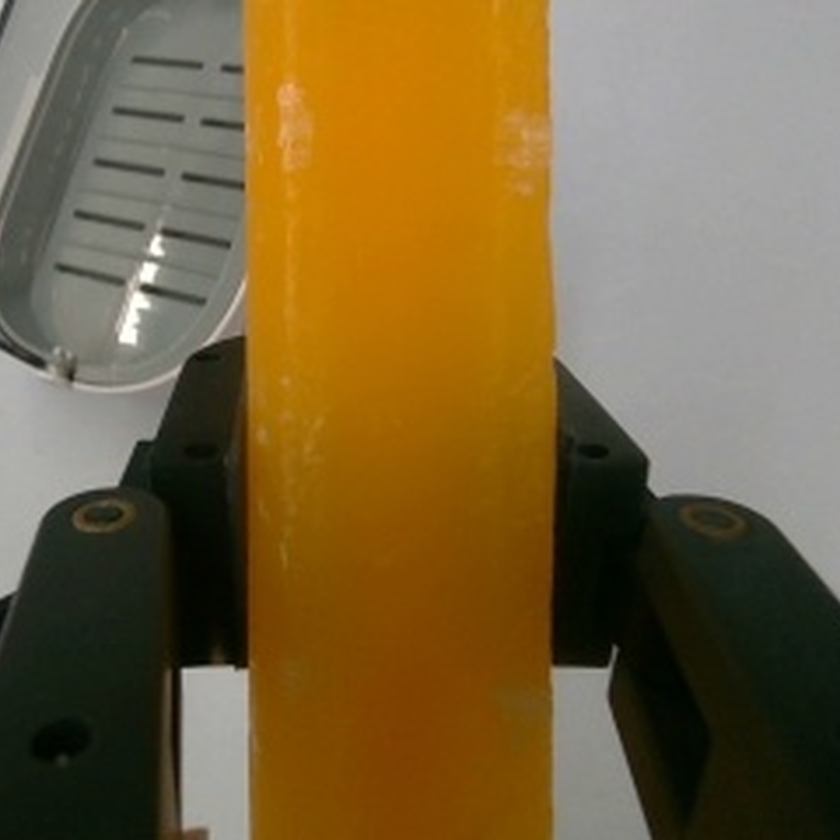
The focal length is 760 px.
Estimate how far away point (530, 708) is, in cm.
7.9
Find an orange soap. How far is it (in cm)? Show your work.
Location: (400, 124)
Edges: (248, 420), (553, 419)
Apparent span = sqrt((553 - 248)^2 + (420 - 419)^2) = 305 px
Real span: about 3.2 cm
Depth = focal length * real span / apparent span = 760 * 3.2 / 305 = 8.0 cm
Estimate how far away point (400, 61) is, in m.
0.08
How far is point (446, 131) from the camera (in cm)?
7.7
